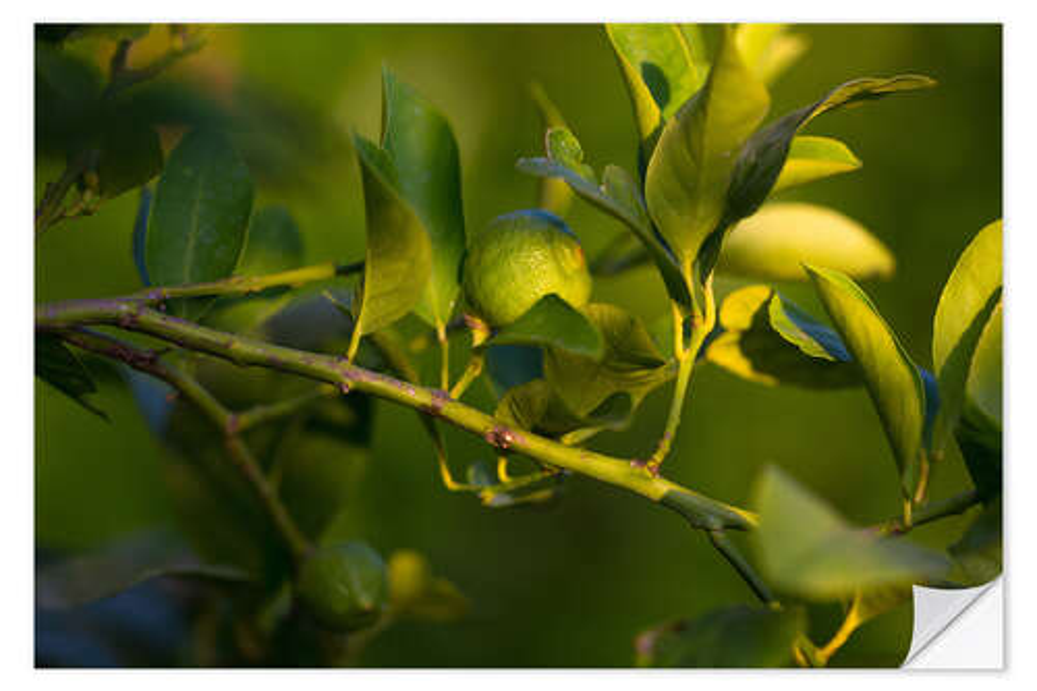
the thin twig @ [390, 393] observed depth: 375 millimeters.
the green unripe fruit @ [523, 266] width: 31 millimeters.
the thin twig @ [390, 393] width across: 5 millimeters.
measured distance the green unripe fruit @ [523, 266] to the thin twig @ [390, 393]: 46 millimeters.
